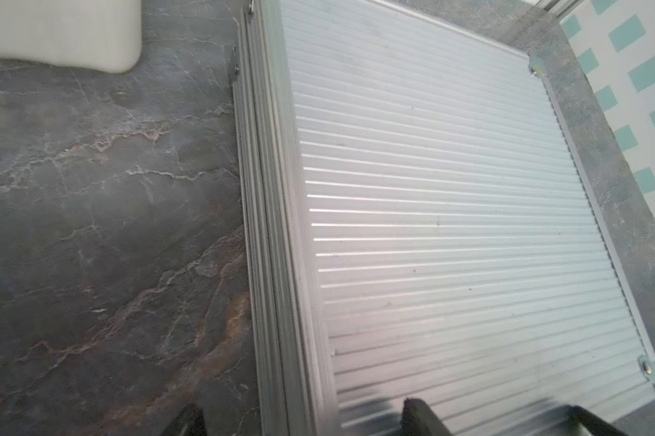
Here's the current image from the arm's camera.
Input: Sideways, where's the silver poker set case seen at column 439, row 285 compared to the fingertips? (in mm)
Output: right: 55
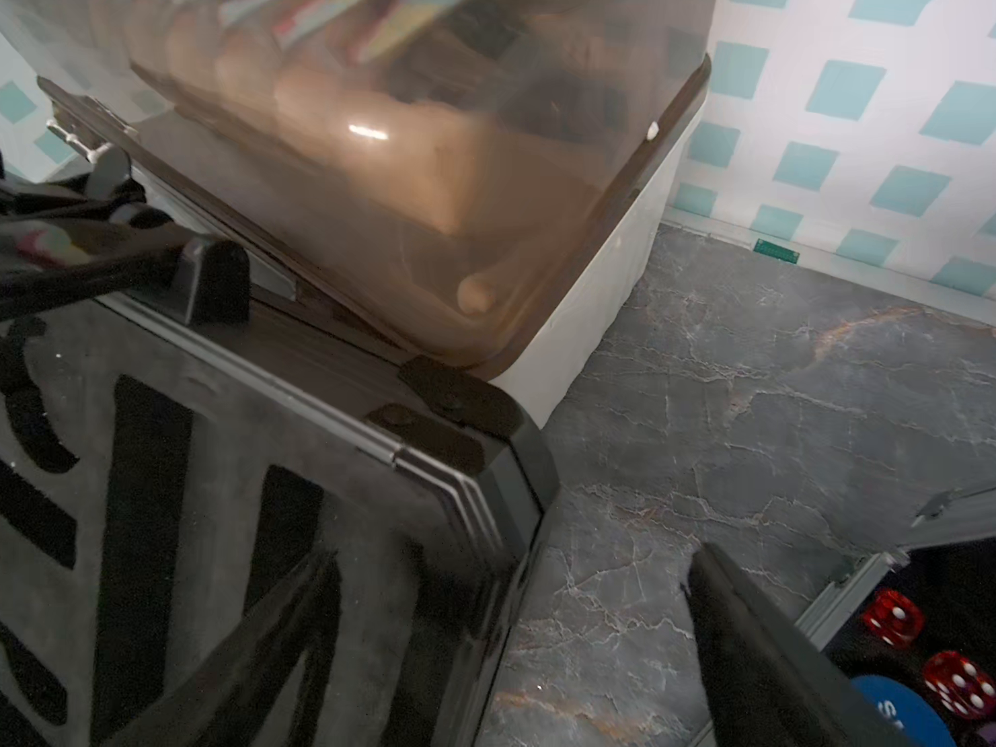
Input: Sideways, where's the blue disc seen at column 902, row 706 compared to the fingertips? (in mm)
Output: right: 157
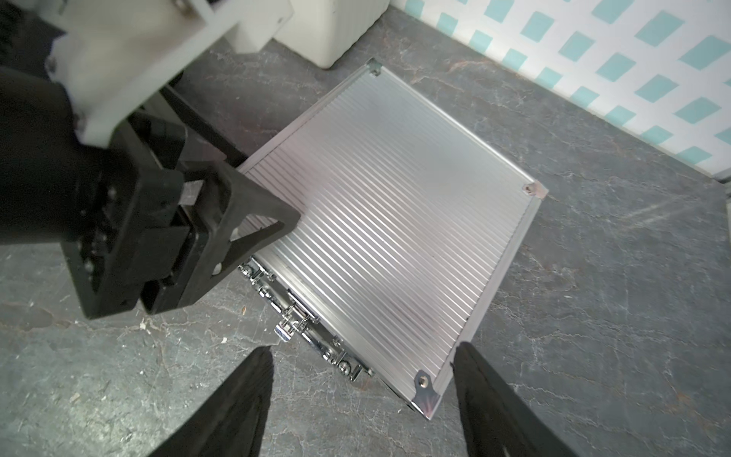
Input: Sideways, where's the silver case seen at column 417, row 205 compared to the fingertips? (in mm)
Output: right: 47
